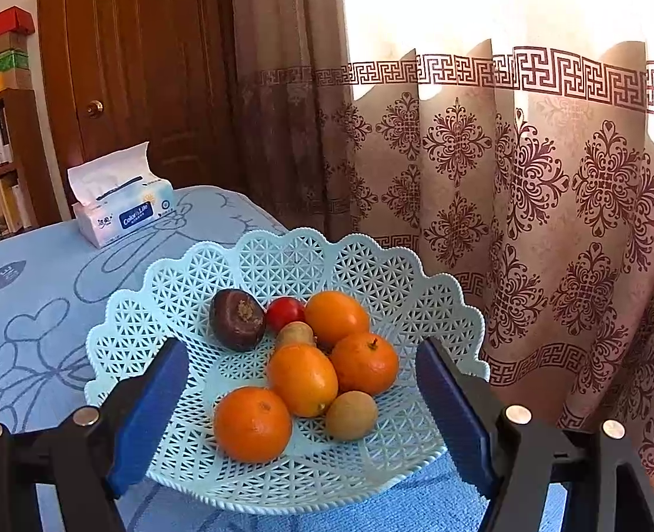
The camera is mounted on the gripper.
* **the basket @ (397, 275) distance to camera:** 25.4 cm
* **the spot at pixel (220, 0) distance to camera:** 108.4 cm
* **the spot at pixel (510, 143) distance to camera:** 43.3 cm
